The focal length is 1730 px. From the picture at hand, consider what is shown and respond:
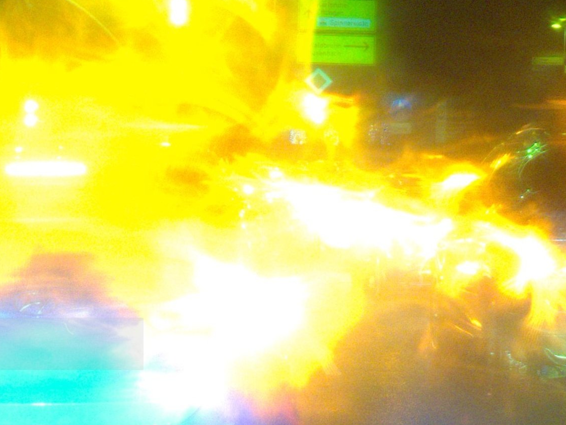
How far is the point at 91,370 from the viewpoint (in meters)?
5.59

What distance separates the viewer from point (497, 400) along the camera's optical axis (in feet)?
32.2

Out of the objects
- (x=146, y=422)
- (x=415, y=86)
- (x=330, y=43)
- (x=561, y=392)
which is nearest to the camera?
(x=146, y=422)

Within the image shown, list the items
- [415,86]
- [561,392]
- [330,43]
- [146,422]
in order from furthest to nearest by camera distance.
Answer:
[330,43]
[415,86]
[561,392]
[146,422]

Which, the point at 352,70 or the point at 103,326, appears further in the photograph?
the point at 352,70

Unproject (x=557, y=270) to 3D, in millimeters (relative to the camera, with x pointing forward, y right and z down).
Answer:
(9852, 1552, 327)

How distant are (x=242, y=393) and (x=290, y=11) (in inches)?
1756

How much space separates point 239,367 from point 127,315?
41cm

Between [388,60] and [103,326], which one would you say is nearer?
[103,326]

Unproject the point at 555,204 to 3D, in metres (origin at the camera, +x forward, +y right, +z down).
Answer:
(9.86, 1.55, -0.04)

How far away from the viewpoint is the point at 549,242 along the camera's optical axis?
388 inches

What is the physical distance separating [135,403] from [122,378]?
3.8 inches

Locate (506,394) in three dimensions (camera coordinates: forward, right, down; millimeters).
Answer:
(10011, 1288, 1038)

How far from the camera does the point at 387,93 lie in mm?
50021

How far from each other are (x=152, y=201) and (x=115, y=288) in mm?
335

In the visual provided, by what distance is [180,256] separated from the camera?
565cm

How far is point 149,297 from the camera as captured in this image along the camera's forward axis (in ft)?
18.6

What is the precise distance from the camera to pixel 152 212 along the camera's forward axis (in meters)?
5.69

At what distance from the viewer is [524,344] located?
986 centimetres

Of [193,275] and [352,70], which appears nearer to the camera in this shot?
[193,275]

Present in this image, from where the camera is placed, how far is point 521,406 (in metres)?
9.79

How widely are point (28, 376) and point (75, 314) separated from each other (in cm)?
25

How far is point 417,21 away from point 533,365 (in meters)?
40.5
